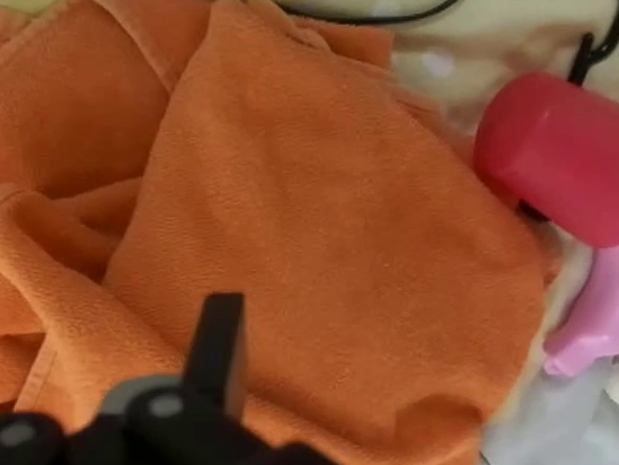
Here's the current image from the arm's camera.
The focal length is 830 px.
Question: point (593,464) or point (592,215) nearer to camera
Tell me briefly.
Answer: Point (592,215), I think.

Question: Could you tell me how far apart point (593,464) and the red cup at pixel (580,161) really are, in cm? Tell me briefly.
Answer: Roughly 29 cm.

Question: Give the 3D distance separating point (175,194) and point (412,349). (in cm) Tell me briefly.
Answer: My estimate is 14 cm.

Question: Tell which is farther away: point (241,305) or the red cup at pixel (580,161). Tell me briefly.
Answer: The red cup at pixel (580,161) is further away.

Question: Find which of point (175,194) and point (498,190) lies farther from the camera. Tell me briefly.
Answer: Farther: point (498,190)

